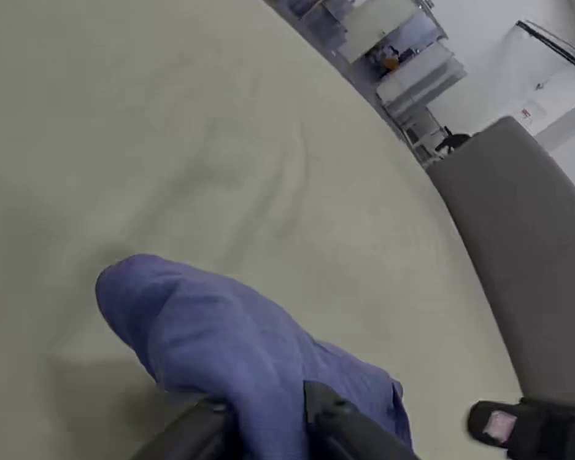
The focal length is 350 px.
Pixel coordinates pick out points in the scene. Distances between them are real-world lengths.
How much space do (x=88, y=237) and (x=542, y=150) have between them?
1.543m

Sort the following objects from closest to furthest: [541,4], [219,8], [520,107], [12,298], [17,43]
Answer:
[12,298]
[17,43]
[219,8]
[541,4]
[520,107]

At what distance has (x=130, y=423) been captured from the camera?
14.7 cm

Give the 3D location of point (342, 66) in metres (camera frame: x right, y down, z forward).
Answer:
(1.032, -3.043, 6.007)

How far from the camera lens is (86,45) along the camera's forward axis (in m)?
0.264

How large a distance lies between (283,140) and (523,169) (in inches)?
47.20

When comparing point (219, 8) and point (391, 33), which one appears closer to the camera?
point (219, 8)

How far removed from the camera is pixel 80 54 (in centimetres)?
25.1

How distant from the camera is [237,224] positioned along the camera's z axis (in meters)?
0.298

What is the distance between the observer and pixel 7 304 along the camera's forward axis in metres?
0.130

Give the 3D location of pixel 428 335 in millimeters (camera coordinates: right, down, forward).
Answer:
(217, 161, 495)

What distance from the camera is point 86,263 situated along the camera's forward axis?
0.578 feet

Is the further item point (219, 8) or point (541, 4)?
point (541, 4)

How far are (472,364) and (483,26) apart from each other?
8323 millimetres

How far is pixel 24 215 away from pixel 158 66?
244 mm

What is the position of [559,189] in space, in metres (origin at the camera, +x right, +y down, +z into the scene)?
(1.001, -0.154, 1.026)

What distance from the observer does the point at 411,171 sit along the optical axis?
119.2 centimetres

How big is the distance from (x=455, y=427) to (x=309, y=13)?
673.3cm

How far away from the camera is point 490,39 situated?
6.321 metres

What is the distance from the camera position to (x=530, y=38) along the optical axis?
20.099 feet

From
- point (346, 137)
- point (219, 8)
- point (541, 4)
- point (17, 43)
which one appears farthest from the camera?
point (541, 4)

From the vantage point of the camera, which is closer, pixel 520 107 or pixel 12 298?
pixel 12 298

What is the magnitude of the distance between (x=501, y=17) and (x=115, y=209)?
885.0cm
